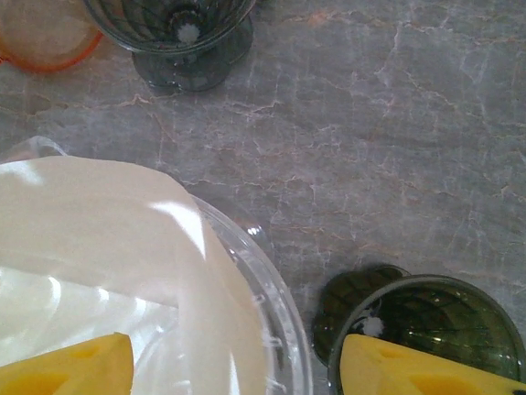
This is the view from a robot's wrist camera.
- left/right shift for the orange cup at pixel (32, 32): 160 millimeters to the left
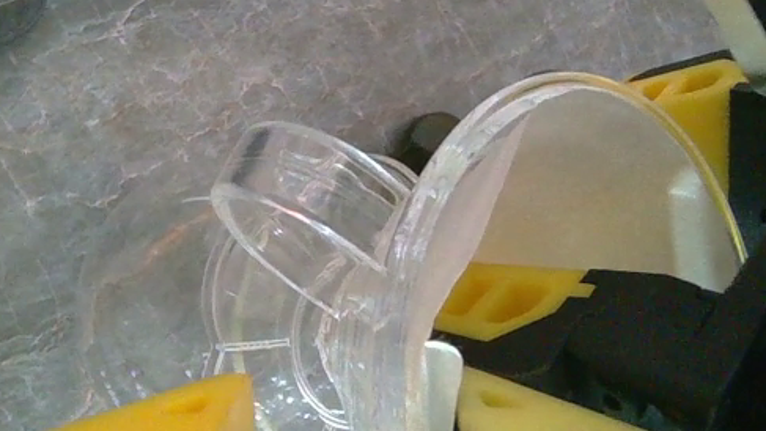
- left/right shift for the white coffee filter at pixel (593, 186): 53 millimeters to the right
